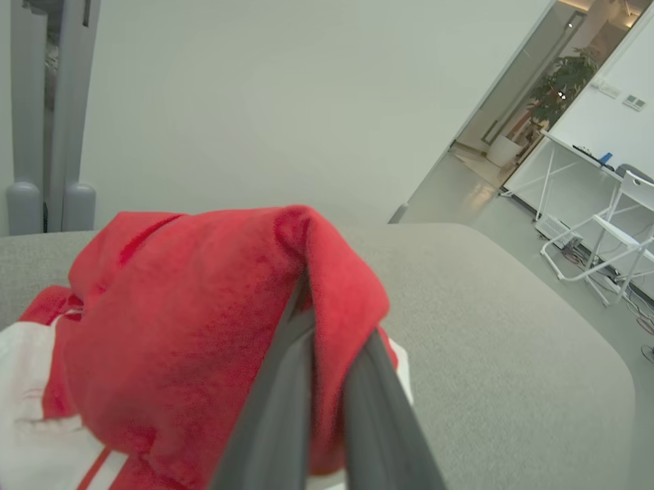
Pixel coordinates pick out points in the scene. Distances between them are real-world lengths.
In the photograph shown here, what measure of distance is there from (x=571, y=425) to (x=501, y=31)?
86.8 cm

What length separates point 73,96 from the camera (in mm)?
416

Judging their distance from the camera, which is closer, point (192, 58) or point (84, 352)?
point (84, 352)

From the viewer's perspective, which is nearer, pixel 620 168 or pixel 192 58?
pixel 192 58

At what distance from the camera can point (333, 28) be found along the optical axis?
0.562 metres

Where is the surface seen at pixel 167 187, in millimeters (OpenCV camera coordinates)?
(-286, -103, 588)

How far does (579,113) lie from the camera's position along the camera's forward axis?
304.7 cm

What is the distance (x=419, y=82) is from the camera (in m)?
0.779

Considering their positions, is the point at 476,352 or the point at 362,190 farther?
the point at 362,190

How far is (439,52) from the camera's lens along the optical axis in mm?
749

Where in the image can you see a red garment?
(184, 340)

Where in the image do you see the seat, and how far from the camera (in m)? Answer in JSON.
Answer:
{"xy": [491, 340], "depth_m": 0.441}

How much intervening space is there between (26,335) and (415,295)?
38.6cm

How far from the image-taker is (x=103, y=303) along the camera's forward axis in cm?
13.5

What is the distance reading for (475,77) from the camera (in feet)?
2.926

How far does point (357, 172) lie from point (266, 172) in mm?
284

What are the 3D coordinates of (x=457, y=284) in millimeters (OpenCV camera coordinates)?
(201, 62, 523)

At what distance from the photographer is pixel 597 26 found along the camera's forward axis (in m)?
3.405

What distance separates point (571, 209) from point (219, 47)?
351.4 cm

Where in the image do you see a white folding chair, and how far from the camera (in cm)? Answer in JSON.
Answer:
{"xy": [634, 225], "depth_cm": 250.4}
